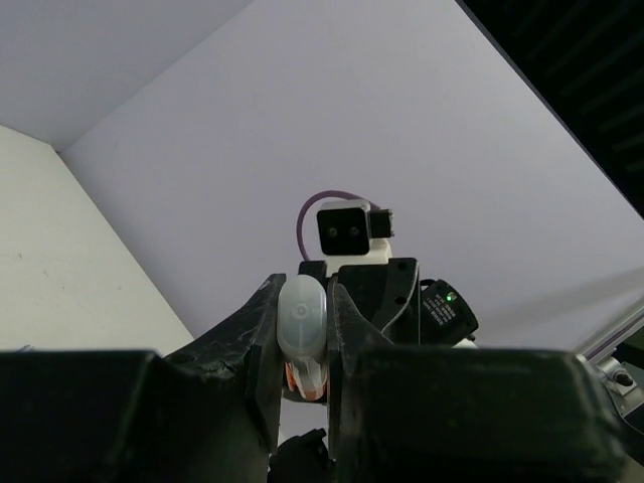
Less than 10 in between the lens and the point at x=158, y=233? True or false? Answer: false
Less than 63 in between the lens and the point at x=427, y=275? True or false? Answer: true
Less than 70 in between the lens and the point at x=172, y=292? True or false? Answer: true
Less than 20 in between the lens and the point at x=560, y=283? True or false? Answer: false
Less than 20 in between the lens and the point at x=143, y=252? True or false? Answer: false
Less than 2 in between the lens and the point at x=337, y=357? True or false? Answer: false
